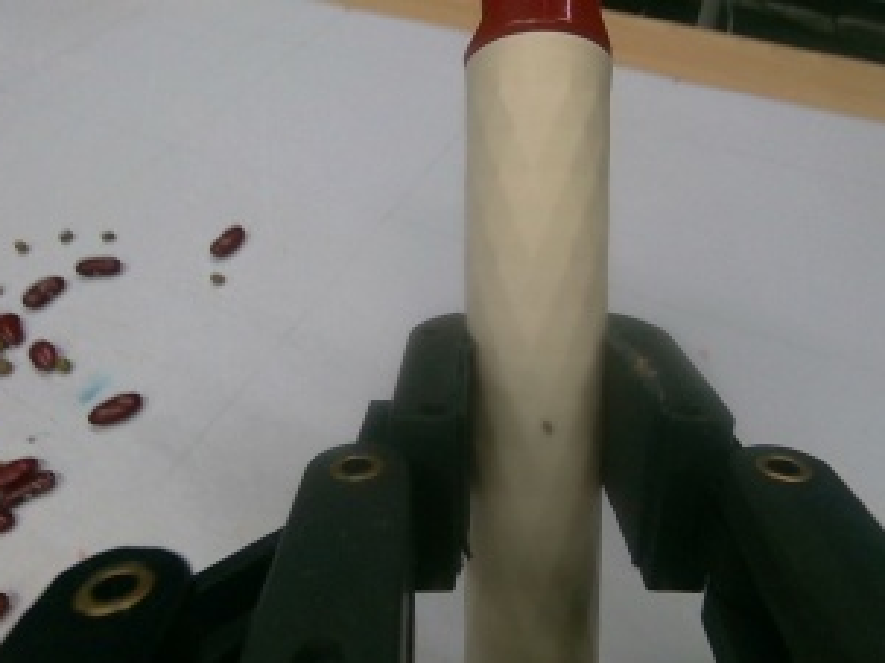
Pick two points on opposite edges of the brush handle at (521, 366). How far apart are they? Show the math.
Actual size ≈ 1.8 cm
Endpoints: (477, 366), (600, 366)
Size in pixels = 600 − 477 = 123 px
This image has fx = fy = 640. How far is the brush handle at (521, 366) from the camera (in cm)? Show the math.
Depth = focal length × actual size ÷ size in pixels = 640 × 1.8 ÷ 123 = 9.4 cm
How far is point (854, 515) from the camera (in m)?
0.066
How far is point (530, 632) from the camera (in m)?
0.094
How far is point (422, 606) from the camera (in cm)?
16.9
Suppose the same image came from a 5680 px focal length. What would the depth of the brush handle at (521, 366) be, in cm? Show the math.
Depth = focal length × actual size ÷ size in pixels = 5680 × 1.8 ÷ 123 = 83.1 cm
